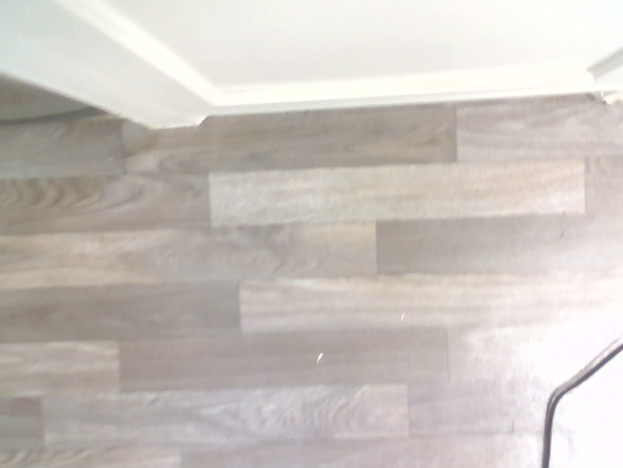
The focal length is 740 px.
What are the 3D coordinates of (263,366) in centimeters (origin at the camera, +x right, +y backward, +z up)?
(-2.1, -32.6, -5.8)

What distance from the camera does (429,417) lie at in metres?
0.320

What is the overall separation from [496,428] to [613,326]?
0.065 meters

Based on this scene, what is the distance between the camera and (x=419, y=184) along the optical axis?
314 millimetres

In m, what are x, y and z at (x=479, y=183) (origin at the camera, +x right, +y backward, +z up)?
(0.071, -0.312, 0.022)

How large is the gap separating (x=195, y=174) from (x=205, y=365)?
0.084 m

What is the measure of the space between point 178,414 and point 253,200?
0.329ft

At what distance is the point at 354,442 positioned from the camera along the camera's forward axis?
0.324 m

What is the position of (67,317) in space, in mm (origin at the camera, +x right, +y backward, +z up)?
(-107, -333, -37)

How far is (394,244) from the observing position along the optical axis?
1.038 ft

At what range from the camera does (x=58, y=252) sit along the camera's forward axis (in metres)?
0.331

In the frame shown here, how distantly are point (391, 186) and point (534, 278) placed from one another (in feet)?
0.236

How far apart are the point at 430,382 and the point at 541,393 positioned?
4.7 centimetres

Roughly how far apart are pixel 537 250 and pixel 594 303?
32mm

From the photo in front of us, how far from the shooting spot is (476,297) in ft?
1.030

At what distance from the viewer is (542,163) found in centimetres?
30.9

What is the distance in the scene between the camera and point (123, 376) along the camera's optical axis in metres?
0.333

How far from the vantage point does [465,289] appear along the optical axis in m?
0.314
